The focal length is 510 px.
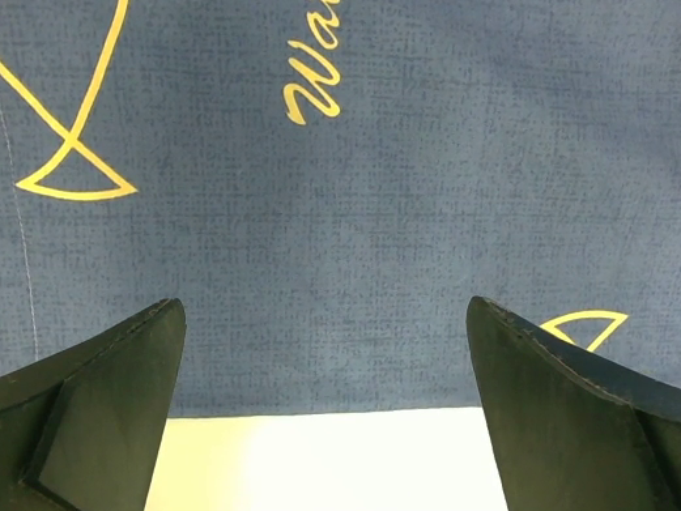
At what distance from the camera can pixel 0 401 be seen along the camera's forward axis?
0.074 meters

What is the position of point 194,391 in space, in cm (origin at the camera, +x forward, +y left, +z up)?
(24.6, 7.1, -6.6)

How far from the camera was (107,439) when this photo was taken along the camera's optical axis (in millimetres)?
98

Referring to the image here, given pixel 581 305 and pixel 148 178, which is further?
pixel 581 305

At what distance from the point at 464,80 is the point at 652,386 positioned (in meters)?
0.175

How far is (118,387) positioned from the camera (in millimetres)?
103

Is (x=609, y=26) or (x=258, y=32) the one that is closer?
(x=258, y=32)

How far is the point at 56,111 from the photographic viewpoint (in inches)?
8.12

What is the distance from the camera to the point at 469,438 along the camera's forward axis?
28.3 centimetres

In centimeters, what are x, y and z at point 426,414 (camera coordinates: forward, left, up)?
(27.5, -4.6, -8.5)

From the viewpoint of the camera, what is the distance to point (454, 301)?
25.9cm

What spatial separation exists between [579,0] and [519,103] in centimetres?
5.1

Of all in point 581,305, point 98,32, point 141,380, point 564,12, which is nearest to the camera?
point 141,380

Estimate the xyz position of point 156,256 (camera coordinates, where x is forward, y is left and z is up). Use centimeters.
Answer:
(23.0, 8.4, -0.1)

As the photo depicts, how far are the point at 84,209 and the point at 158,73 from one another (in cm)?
6.8

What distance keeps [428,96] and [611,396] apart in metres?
0.177

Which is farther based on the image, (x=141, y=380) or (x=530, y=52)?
(x=530, y=52)

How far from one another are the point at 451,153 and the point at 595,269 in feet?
0.333

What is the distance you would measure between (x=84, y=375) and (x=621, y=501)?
0.288 ft

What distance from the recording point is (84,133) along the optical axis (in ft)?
0.690

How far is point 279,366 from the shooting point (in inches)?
9.88

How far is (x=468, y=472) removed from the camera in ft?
0.949

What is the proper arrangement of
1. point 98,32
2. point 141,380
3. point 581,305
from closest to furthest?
point 141,380 → point 98,32 → point 581,305
